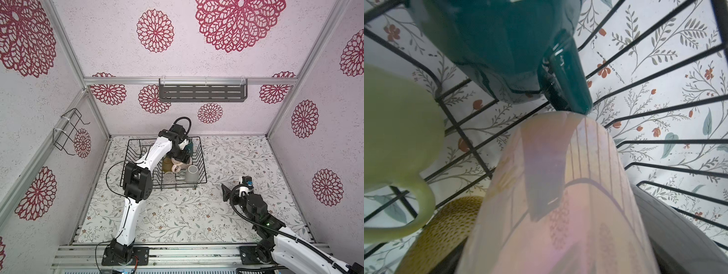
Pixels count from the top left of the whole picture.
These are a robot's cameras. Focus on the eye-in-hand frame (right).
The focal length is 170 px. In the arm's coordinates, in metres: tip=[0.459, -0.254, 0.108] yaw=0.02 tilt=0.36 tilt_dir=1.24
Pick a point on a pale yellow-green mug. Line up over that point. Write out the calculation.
Pale yellow-green mug: at (380, 123)
Going straight down, the gripper lands at: (546, 180)
Offset right in the picture ≈ -0.095 m
Offset up in the picture ≈ 0.063 m
Picture right, in the arm's axes = (cos(yaw), sin(yaw)) = (cos(0.02), sin(0.02)) = (1.000, 0.020)
Picture up, in the arm's axes = (-sin(yaw), cos(yaw)) = (-0.020, 1.000)
Move = offset right × picture right + offset up × picture up = -0.095 × (1.000, 0.020) + 0.063 × (-0.020, 1.000) = (-0.096, 0.061) m
New position = tip + move = (0.459, -0.254) + (-0.096, 0.061) = (0.363, -0.193) m
Distance to move = √((-0.096)² + 0.061²) = 0.114 m
Lined up already (within 0.02 m)? 0.114 ≥ 0.02, so no
